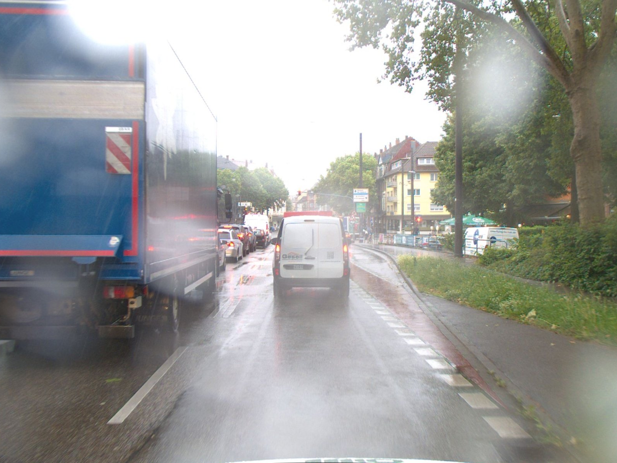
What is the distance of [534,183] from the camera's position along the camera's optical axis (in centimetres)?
3740

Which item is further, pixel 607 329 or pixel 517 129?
pixel 517 129

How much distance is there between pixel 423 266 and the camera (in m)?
18.0

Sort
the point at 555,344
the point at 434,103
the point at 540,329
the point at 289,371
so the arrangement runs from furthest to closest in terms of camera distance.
the point at 434,103, the point at 289,371, the point at 540,329, the point at 555,344

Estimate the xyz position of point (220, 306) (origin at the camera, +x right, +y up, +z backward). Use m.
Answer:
(-0.95, -0.77, -6.73)

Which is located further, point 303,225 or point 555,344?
point 303,225

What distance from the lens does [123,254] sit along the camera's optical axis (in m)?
6.58

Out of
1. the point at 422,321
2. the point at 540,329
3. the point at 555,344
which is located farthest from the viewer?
the point at 422,321

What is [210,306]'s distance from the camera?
6670 mm

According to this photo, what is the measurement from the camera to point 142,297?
7.04 m

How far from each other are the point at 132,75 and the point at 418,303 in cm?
862

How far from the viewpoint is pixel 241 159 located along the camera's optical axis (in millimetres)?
6893

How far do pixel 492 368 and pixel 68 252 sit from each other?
4750 millimetres

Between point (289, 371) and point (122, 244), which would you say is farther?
point (289, 371)

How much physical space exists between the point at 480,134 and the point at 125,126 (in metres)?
44.7

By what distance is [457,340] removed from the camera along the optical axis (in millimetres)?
8717

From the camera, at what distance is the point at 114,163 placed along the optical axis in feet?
21.5

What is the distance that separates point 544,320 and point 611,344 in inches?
70.0

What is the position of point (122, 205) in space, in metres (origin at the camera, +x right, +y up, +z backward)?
(-1.95, 0.27, -6.60)

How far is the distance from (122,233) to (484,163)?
143 ft

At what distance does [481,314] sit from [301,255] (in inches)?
164

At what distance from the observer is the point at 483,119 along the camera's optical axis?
150ft

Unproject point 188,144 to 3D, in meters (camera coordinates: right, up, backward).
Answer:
(-1.29, 0.89, -6.71)
